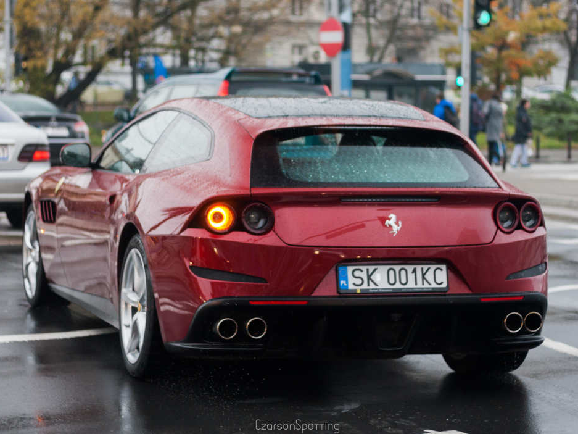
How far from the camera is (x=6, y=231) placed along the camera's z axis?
11.8 m

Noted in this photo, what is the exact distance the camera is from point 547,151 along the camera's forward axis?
34587 millimetres

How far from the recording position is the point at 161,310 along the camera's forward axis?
4.80 meters

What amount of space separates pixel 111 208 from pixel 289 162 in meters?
1.28

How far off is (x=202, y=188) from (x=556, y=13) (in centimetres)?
4371

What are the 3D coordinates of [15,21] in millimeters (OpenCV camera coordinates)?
(-8382, -5985, 32821)

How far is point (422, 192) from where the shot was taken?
464cm

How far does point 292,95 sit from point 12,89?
97.5ft

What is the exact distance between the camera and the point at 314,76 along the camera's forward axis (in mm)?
13271

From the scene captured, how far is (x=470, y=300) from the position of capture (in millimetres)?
4595

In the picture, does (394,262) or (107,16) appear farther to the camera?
(107,16)

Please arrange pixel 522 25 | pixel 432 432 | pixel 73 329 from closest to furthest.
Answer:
pixel 432 432, pixel 73 329, pixel 522 25

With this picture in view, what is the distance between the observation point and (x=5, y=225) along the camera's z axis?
12395mm

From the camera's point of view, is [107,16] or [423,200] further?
[107,16]

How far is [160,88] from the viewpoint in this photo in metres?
14.5

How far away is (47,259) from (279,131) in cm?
264

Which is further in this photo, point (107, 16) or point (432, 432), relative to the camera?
point (107, 16)

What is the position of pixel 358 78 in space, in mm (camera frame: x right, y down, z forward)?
(1972, -3945, 30531)

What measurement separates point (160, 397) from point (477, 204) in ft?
5.50

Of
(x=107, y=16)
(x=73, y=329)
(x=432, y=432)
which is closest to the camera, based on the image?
(x=432, y=432)

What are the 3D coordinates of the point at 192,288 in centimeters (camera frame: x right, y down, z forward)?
(-41, 30, 455)

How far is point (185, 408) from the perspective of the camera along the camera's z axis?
15.3ft

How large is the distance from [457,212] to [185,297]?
124 cm
